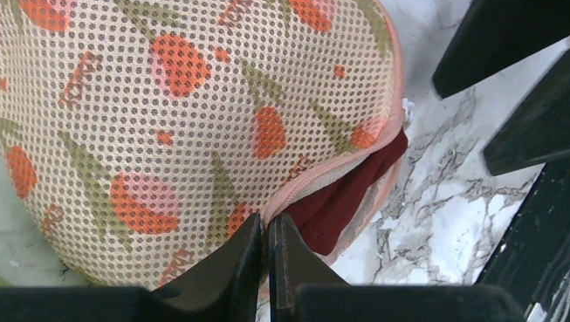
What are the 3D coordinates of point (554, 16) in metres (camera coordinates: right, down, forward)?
(0.121, -0.065, 0.170)

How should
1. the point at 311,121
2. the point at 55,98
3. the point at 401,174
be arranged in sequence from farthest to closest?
the point at 401,174 → the point at 311,121 → the point at 55,98

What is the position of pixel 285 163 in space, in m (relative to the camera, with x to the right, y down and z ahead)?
(0.000, 0.001, 0.157)

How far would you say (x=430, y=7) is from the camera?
0.25 m

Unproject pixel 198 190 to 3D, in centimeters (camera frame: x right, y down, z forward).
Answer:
(-3.3, 1.1, 14.3)

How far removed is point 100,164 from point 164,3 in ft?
0.20

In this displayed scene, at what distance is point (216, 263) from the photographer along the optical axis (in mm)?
91

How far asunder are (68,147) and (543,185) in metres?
0.29

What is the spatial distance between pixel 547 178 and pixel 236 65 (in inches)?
9.60

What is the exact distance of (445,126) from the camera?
0.25 metres

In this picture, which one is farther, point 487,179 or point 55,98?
point 487,179

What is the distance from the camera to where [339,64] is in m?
0.16

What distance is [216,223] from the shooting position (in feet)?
0.49

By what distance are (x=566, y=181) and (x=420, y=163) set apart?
4.86 inches

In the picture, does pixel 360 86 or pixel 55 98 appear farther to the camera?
pixel 360 86

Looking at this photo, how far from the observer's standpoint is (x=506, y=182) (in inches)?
10.06

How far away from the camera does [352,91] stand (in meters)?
0.16

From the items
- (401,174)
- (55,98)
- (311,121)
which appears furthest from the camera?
(401,174)

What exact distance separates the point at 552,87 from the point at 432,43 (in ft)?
0.45

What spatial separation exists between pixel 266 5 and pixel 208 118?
51mm

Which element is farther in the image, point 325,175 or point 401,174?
point 401,174

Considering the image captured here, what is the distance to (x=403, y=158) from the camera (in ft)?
0.77

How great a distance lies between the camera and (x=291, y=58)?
0.15 m
